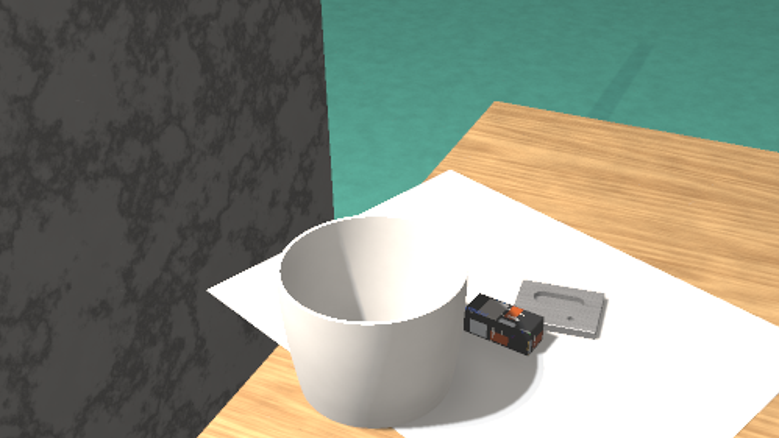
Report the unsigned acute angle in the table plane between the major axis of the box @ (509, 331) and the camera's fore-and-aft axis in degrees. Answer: 55
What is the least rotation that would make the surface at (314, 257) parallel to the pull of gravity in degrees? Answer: 3
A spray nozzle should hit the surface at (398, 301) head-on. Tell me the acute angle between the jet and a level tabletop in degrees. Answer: 8
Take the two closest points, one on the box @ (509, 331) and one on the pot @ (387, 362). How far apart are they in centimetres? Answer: 3.2
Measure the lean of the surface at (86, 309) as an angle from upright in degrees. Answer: 0
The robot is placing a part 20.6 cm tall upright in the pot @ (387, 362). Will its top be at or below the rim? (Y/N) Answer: N
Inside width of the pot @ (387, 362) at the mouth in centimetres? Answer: 16.8
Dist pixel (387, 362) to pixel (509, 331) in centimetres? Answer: 18.3
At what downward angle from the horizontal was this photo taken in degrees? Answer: 32
